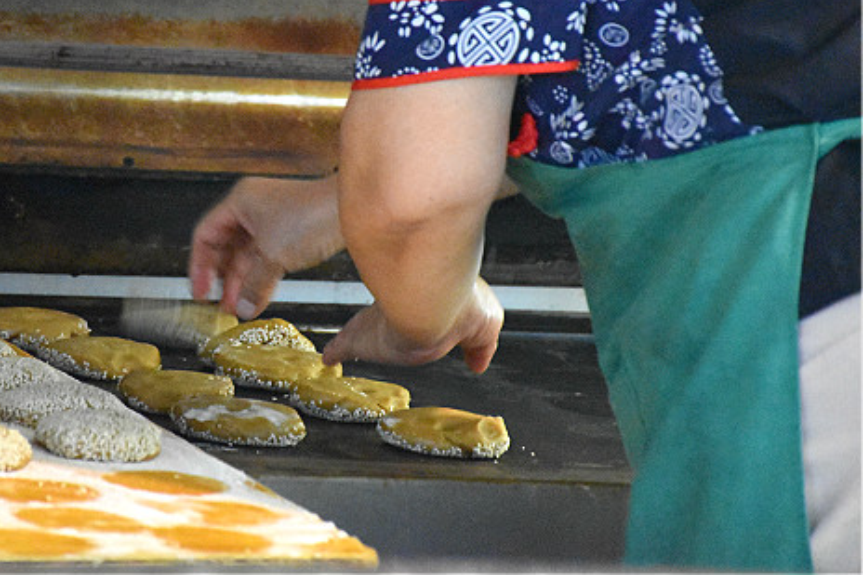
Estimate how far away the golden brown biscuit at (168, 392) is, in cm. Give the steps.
Edges: (117, 392), (234, 392)
True size ~ 7.8 cm
Size in the image = 234 - 117 = 117 px
Focal length ~ 6940 px
Distance = focal length * true size / size in the image = 6940 * 7.8 / 117 = 462.7 cm
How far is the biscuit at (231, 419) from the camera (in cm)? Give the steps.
Edges: (171, 415), (306, 429)
True size ~ 8.6 cm
Size in the image = sqrt((306 - 171)**2 + (429 - 415)**2) = 136 px
Distance = focal length * true size / size in the image = 6940 * 8.6 / 136 = 438.9 cm
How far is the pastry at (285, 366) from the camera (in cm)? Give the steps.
Edges: (211, 359), (341, 375)
True size ~ 8.7 cm
Size in the image = sqrt((341 - 211)**2 + (375 - 359)**2) = 131 px
Distance = focal length * true size / size in the image = 6940 * 8.7 / 131 = 460.9 cm
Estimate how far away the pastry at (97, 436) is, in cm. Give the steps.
Edges: (33, 437), (161, 437)
True size ~ 8.0 cm
Size in the image = 161 - 33 = 128 px
Distance = focal length * true size / size in the image = 6940 * 8.0 / 128 = 433.8 cm
